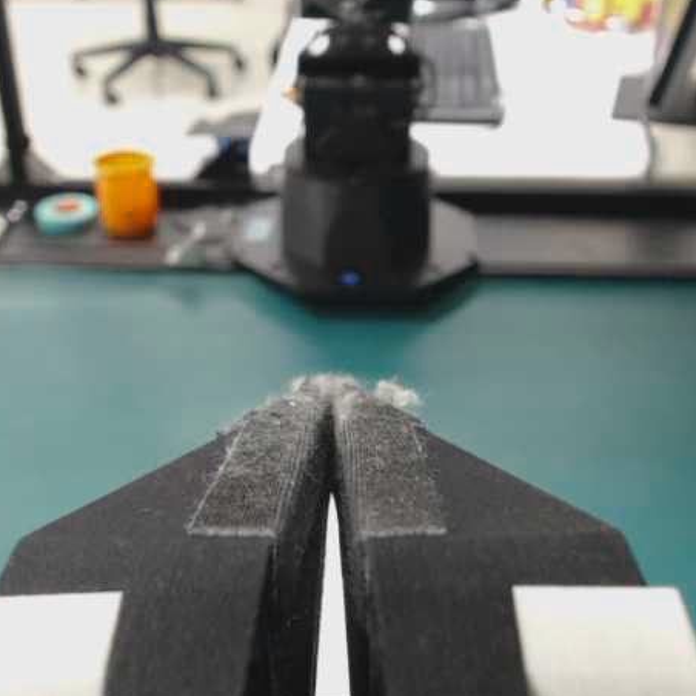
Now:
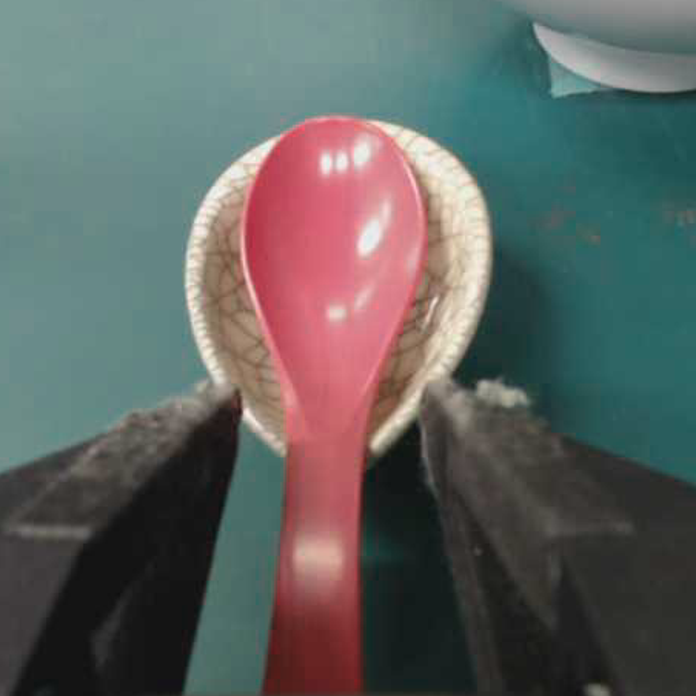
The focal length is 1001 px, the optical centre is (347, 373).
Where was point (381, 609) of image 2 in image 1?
out of view
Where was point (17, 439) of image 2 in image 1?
out of view
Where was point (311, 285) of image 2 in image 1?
out of view
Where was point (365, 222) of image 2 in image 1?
out of view
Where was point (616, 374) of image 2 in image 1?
out of view
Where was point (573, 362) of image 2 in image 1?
out of view
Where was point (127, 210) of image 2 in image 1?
out of view
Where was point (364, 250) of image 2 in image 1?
out of view
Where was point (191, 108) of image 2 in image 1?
out of view
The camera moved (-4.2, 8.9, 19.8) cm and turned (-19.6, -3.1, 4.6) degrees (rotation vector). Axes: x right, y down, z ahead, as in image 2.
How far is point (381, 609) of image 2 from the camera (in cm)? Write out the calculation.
Match in image 1: out of view, so can't triangulate
Depth ≈ 18.8 cm
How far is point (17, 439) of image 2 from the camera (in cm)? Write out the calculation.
Match in image 1: out of view, so can't triangulate
Depth ≈ 21.7 cm
